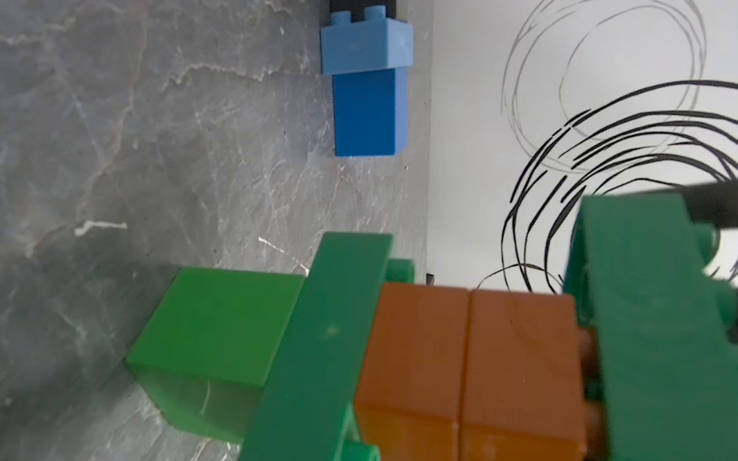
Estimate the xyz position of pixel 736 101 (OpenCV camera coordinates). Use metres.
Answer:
(0.373, -0.122, 0.589)

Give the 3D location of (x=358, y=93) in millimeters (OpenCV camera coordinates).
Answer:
(-8, -63, 243)

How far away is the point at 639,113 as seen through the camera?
60.7 centimetres

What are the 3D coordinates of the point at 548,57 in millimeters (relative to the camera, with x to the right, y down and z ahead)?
(197, -182, 608)

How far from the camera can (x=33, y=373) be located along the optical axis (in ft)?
0.26

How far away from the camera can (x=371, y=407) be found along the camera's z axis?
0.09 m

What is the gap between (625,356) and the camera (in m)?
0.09

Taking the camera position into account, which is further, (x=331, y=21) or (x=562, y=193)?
(x=562, y=193)

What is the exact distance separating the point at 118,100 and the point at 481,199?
1.966 ft

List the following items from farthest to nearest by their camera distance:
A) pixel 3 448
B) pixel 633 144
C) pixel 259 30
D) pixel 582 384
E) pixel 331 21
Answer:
pixel 633 144 > pixel 331 21 > pixel 259 30 > pixel 582 384 > pixel 3 448

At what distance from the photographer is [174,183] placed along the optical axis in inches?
4.74

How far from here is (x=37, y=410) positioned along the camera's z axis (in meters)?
0.08

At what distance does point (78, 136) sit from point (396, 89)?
174 mm

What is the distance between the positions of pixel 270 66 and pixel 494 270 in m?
0.57

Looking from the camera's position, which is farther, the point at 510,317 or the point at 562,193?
the point at 562,193

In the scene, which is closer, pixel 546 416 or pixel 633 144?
pixel 546 416

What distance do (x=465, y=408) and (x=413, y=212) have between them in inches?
17.28

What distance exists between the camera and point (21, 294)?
76 millimetres

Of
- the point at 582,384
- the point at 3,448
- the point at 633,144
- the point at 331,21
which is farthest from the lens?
the point at 633,144

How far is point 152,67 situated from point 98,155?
2.9 centimetres

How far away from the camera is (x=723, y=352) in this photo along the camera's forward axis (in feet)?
0.30

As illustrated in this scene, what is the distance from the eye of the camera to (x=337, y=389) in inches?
3.52

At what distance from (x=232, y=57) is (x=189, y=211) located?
5.1cm
